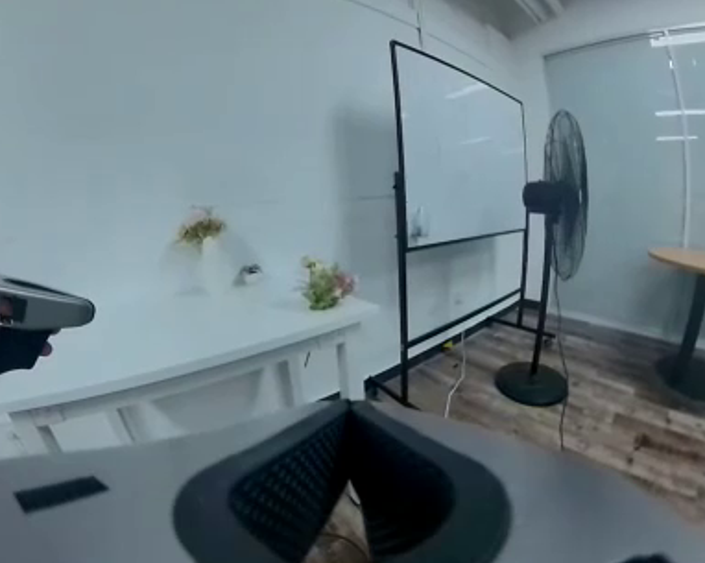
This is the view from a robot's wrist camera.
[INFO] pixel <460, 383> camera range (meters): 1.5
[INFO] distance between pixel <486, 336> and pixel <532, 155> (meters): 1.7
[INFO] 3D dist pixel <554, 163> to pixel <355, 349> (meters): 1.2
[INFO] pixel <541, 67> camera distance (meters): 1.8
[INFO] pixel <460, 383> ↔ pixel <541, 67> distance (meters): 2.8
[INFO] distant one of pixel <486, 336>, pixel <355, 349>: pixel <486, 336>
